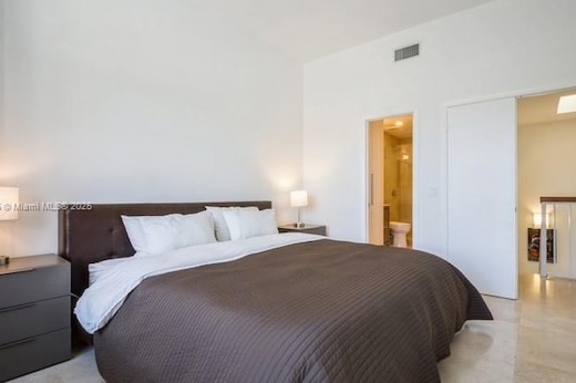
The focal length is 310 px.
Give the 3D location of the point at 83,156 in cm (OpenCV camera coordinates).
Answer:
(-164, -27, 262)

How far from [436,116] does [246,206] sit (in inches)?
97.2

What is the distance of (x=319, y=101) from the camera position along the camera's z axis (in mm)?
4709

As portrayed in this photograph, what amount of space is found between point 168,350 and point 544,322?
115 inches

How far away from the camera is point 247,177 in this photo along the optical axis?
3928mm

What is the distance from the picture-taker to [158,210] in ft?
9.30

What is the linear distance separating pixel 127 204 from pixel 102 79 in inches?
42.1

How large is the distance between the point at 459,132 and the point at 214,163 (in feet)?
9.12

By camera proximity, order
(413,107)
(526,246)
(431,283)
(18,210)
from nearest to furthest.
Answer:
(431,283), (18,210), (413,107), (526,246)

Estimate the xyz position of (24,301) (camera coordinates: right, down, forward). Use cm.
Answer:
(-158, 67, 193)

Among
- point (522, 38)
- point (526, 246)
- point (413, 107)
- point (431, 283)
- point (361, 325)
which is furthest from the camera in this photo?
point (526, 246)

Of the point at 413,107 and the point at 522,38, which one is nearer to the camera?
the point at 522,38

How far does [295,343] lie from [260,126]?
3.45 meters

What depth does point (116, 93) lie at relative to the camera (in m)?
2.82

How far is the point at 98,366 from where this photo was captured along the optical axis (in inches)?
75.4

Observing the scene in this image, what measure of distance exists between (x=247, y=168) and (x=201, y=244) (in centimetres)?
155

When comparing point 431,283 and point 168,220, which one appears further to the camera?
point 168,220

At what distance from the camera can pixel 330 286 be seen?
4.94 ft

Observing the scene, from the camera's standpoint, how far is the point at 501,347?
2.06m

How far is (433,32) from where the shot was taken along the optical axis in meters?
3.66

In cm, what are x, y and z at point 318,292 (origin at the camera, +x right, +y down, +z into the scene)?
(14, 47, 141)

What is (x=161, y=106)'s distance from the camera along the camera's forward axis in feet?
10.2

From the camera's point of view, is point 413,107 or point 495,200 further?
point 413,107
